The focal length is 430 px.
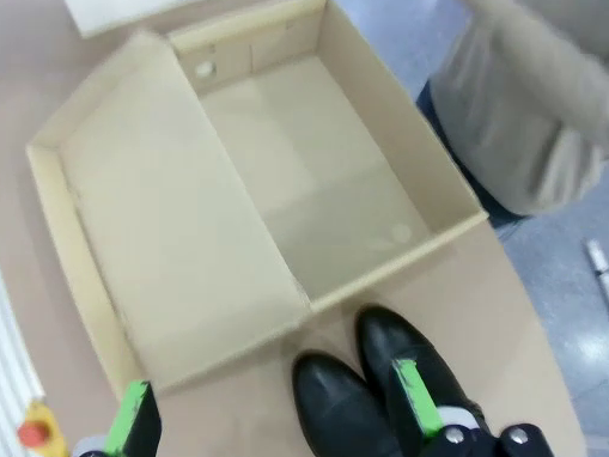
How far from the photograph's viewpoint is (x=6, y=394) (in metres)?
0.51

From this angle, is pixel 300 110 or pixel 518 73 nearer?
pixel 518 73

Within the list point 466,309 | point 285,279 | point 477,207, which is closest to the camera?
point 285,279

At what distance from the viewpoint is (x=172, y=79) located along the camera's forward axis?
1.386 feet

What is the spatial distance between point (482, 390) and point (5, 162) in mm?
695

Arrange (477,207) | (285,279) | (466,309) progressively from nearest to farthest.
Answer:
(285,279) → (477,207) → (466,309)

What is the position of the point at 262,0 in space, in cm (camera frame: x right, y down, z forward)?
(-6.1, -36.3, 62.4)

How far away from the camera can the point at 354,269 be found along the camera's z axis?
50.9 cm

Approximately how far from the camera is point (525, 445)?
8.5cm

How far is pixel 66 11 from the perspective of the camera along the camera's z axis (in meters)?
0.57

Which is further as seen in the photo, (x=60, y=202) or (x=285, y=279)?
(x=60, y=202)

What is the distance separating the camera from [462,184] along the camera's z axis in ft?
1.43

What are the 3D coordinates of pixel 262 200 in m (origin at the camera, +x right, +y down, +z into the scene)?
(-0.050, -0.034, 0.518)

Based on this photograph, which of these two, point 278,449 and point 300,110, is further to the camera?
point 300,110

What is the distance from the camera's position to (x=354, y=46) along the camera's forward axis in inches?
19.77

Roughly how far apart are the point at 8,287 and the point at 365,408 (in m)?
0.44

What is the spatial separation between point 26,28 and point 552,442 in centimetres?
101.8

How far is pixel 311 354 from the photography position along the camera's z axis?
1.467 ft

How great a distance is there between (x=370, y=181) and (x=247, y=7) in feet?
1.11

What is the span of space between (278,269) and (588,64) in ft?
1.34

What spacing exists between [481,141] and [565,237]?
4.068ft

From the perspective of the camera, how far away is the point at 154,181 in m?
0.43

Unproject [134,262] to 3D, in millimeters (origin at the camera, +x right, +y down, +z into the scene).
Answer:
(-181, 36, 439)
